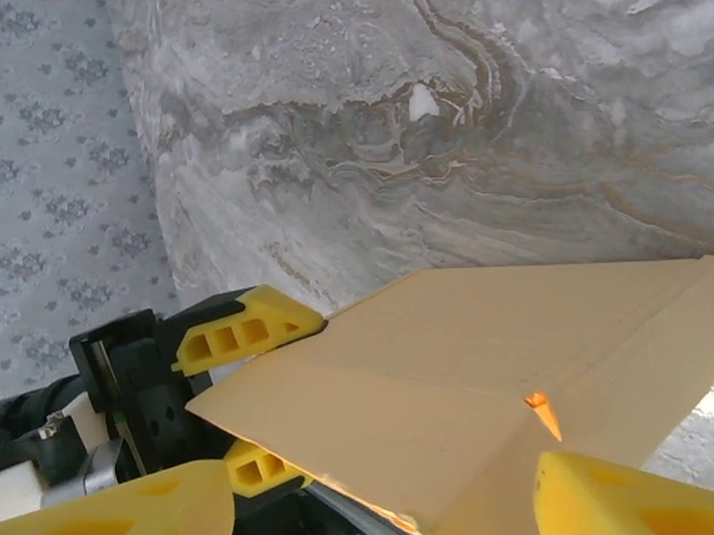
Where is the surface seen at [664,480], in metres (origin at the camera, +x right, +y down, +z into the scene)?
(0.045, 0.031, 0.075)

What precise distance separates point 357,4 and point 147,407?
0.232 m

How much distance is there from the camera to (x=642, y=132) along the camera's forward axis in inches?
7.28

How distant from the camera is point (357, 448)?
13.1 centimetres

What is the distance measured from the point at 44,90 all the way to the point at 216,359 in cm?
60.8

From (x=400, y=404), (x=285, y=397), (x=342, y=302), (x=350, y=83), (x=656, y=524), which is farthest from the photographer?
(x=342, y=302)

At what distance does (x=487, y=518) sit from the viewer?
106 millimetres

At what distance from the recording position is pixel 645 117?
7.20 inches

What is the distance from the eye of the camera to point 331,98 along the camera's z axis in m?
0.333

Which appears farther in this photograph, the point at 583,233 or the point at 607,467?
the point at 583,233

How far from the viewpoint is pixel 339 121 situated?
33.1 centimetres

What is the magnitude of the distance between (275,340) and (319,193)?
15.9 centimetres

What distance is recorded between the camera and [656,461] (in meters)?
0.209

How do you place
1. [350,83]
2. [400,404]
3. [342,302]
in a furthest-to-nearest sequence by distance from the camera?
1. [342,302]
2. [350,83]
3. [400,404]

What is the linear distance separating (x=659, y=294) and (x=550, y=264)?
2.95 inches

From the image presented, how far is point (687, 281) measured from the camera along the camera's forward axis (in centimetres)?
16.0

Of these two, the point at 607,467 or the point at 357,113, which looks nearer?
the point at 607,467

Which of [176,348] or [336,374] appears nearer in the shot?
[336,374]

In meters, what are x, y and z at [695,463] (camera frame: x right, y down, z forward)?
(0.131, 0.076, 0.196)

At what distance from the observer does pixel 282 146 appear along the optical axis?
0.396m

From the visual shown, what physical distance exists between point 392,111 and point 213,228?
314 millimetres

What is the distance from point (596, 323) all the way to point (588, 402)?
3.2cm

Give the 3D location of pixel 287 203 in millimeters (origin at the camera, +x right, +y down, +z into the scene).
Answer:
(-53, -49, 409)
